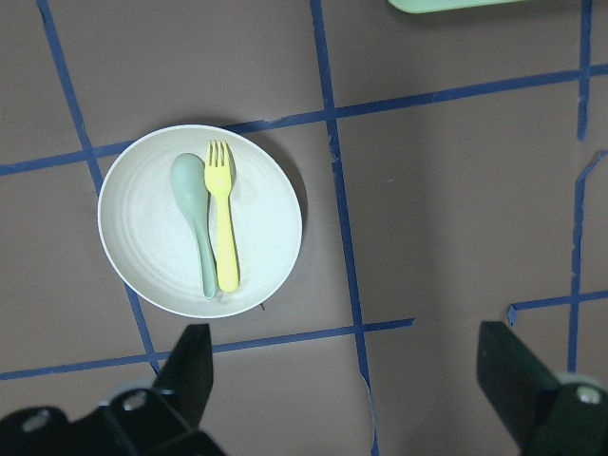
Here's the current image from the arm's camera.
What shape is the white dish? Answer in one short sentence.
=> The white dish is round.
need distance the grey-green spoon located at <195, 203> to the yellow fork located at <225, 229>
(in meters)
=> 0.039 m.
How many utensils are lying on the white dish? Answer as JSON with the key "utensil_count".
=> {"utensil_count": 2}
What depth would a depth sensor at the camera report for the spot at pixel <111, 226> (meters)?
=> 0.444 m.
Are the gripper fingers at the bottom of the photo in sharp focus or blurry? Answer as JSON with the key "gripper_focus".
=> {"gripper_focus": "blurry"}
